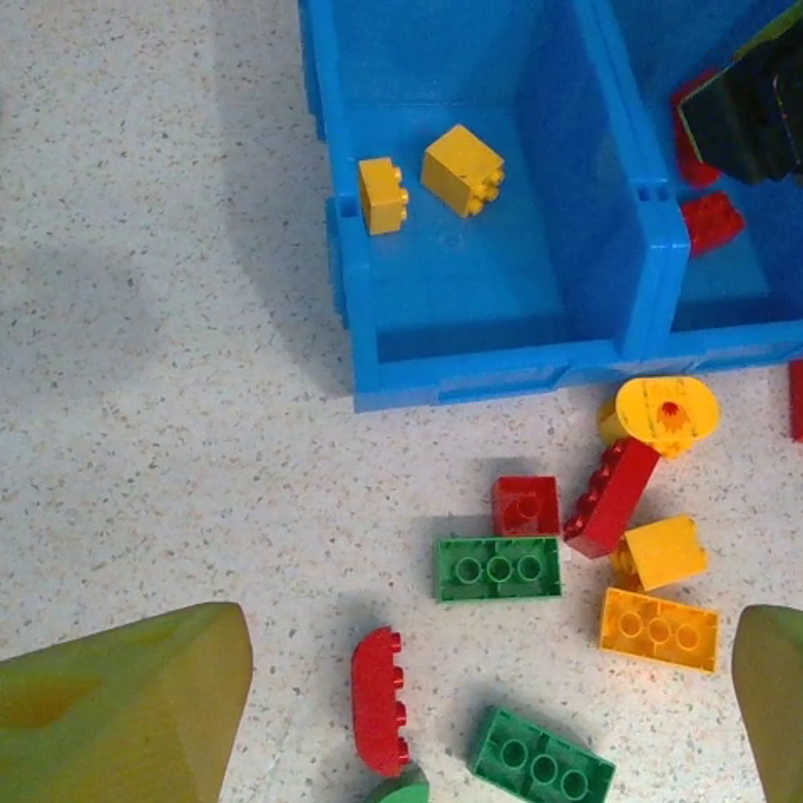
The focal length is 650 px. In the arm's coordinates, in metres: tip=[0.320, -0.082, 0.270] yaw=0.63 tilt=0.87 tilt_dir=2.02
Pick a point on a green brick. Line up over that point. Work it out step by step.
Green brick: pixel (474, 567)
Spot straight below the gripper: (385, 650)
Gap right in the picture: about 0.044 m
Gap up in the picture: about 0.041 m
Picture right, in the arm's axes = (cos(yaw), sin(yaw)) = (cos(0.63), sin(0.63)) = (0.808, 0.589)
Picture up, in the arm's axes = (-sin(yaw), cos(yaw)) = (-0.589, 0.808)
Move = gap right * picture right + gap up * picture up = 0.044 * (0.808, 0.589) + 0.041 * (-0.589, 0.808) = (0.011, 0.059) m
Goal = tip + move = (0.320, -0.082) + (0.011, 0.059) = (0.331, -0.023) m
Distance to move = sqrt(0.011^2 + 0.059^2) = 0.060 m
Lined up to begin with (within 0.02 m)? 0.060 >= 0.02, so no
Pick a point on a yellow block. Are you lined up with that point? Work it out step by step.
Yellow block: pixel (464, 171)
Spot straight below the gripper: (385, 650)
Gap right in the picture: about 0.030 m
Gap up in the picture: about 0.273 m
Picture right, in the arm's axes = (cos(yaw), sin(yaw)) = (cos(0.63), sin(0.63)) = (0.808, 0.589)
Picture up, in the arm's axes = (-sin(yaw), cos(yaw)) = (-0.589, 0.808)
Move = gap right * picture right + gap up * picture up = 0.030 * (0.808, 0.589) + 0.273 * (-0.589, 0.808) = (-0.137, 0.238) m
Goal = tip + move = (0.320, -0.082) + (-0.137, 0.238) = (0.183, 0.156) m
Distance to move = sqrt((-0.137)^2 + 0.238^2) = 0.275 m
Lined up (within 0.02 m)? 0.275 >= 0.02, so no
